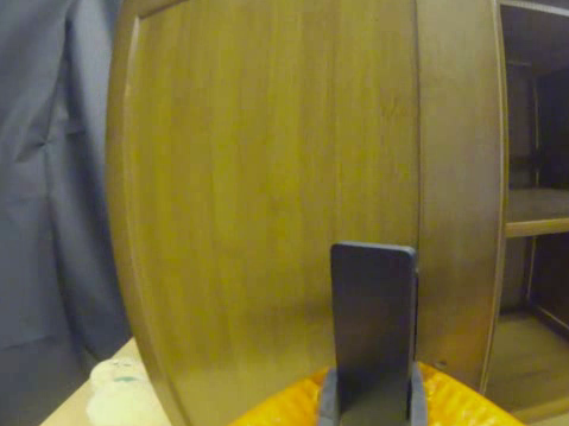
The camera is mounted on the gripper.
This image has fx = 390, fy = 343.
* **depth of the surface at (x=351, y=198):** 5.9 in
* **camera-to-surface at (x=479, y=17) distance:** 3.9 in
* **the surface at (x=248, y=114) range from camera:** 6.4 in
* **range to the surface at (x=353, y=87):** 5.5 in
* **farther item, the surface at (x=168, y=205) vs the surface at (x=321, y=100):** the surface at (x=168, y=205)
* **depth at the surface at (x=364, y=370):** 4.8 in
